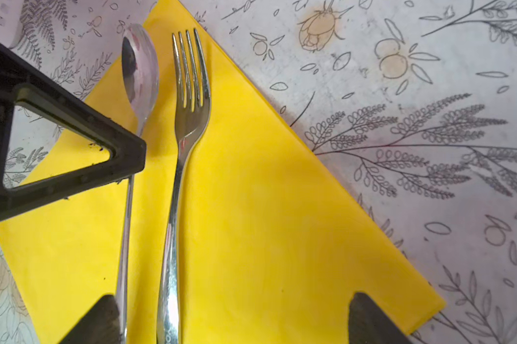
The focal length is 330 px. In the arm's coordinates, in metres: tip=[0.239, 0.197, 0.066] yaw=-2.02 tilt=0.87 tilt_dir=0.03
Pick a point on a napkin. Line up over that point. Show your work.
Napkin: pixel (277, 221)
Where the gripper would land: (291, 286)
Offset right in the image ≈ -0.004 m
Offset up in the image ≈ 0.025 m
Image right, in the arm's axes = (cos(yaw), sin(yaw)) = (cos(-2.02), sin(-2.02)) = (-0.434, -0.901)
Image up, in the arm's axes = (-sin(yaw), cos(yaw)) = (0.901, -0.434)
Move = offset right × image right + offset up × image up = -0.004 × (-0.434, -0.901) + 0.025 × (0.901, -0.434) = (0.024, -0.007) m
New position = tip + move = (0.239, 0.197) + (0.024, -0.007) = (0.263, 0.190) m
Distance to move = √(0.024² + (-0.007)²) = 0.025 m
Lined up to begin with (within 0.02 m)? 0.025 ≥ 0.02, so no
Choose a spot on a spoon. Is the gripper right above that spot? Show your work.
Spoon: pixel (140, 69)
Where the gripper would land: (291, 286)
Offset right in the image ≈ -0.065 m
Offset up in the image ≈ 0.095 m
Image right, in the arm's axes = (cos(yaw), sin(yaw)) = (cos(-2.02), sin(-2.02)) = (-0.434, -0.901)
Image up, in the arm's axes = (-sin(yaw), cos(yaw)) = (0.901, -0.434)
Move = offset right × image right + offset up × image up = -0.065 × (-0.434, -0.901) + 0.095 × (0.901, -0.434) = (0.114, 0.017) m
New position = tip + move = (0.239, 0.197) + (0.114, 0.017) = (0.353, 0.214) m
Distance to move = √(0.114² + 0.017²) = 0.115 m
Lined up (within 0.02 m)? 0.115 ≥ 0.02, so no
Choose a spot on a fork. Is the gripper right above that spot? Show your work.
Fork: pixel (189, 125)
Where the gripper would land: (291, 286)
Offset right in the image ≈ -0.052 m
Offset up in the image ≈ 0.073 m
Image right, in the arm's axes = (cos(yaw), sin(yaw)) = (cos(-2.02), sin(-2.02)) = (-0.434, -0.901)
Image up, in the arm's axes = (-sin(yaw), cos(yaw)) = (0.901, -0.434)
Move = offset right × image right + offset up × image up = -0.052 × (-0.434, -0.901) + 0.073 × (0.901, -0.434) = (0.088, 0.015) m
New position = tip + move = (0.239, 0.197) + (0.088, 0.015) = (0.327, 0.212) m
Distance to move = √(0.088² + 0.015²) = 0.089 m
Lined up (within 0.02 m)? 0.089 ≥ 0.02, so no
